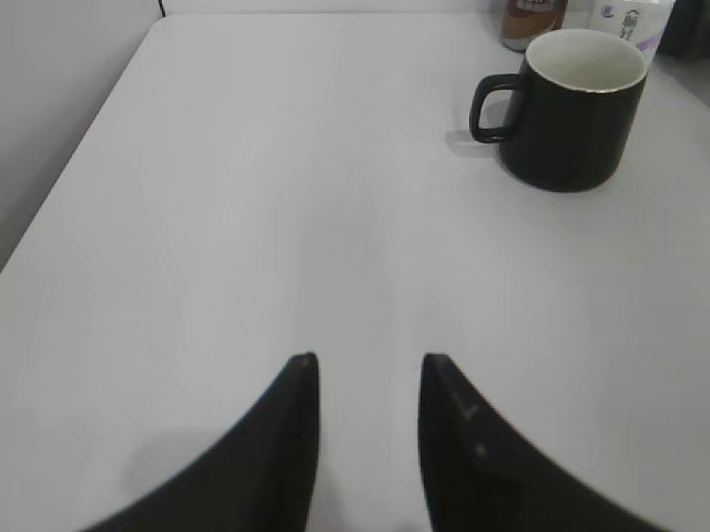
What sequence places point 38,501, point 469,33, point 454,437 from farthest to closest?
1. point 469,33
2. point 38,501
3. point 454,437

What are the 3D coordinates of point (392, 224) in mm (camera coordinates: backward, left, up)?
(-390, -26, 17)

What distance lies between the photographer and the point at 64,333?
0.334 metres

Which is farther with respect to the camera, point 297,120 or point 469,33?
point 469,33

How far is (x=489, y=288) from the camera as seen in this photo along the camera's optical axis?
349 millimetres

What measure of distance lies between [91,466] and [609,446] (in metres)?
0.263

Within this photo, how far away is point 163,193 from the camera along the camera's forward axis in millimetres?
417

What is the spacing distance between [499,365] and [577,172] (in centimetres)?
16.5

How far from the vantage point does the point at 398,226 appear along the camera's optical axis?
38.8cm

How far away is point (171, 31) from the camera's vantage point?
0.589 m

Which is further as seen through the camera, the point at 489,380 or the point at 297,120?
the point at 297,120

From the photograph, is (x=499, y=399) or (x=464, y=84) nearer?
(x=499, y=399)

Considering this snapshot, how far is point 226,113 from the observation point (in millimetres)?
487

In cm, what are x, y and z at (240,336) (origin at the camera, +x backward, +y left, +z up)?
(-33.0, 6.9, -5.4)

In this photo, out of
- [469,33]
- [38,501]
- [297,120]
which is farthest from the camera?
[469,33]

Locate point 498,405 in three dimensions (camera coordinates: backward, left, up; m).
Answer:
(-0.295, -0.077, -0.085)

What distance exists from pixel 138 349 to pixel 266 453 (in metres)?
0.273

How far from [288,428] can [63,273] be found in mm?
334

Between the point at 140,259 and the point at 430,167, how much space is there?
0.742 ft

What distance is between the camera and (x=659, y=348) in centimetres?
31.6

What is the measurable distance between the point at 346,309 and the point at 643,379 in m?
0.172

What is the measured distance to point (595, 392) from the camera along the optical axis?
0.979 feet

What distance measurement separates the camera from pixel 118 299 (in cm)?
35.0
